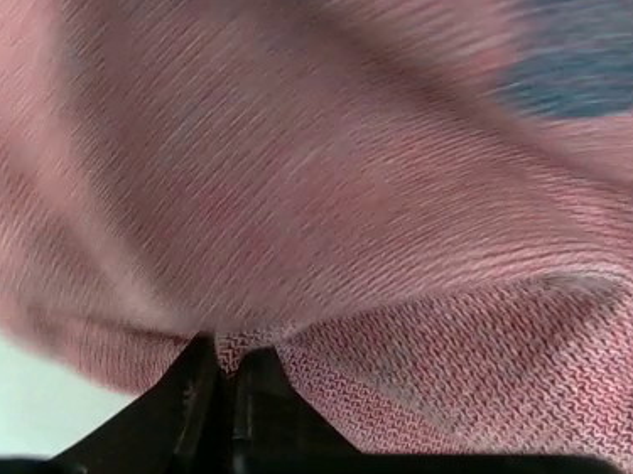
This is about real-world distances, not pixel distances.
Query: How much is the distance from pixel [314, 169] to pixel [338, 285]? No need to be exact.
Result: 21 millimetres.
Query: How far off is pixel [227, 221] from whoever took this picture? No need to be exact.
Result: 119 millimetres.
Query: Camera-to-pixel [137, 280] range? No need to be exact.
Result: 124 millimetres.
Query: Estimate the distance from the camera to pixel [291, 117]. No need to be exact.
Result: 113 millimetres.
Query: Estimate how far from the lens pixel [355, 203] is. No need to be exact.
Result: 117 millimetres.
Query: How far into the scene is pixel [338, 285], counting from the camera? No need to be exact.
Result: 119 millimetres.
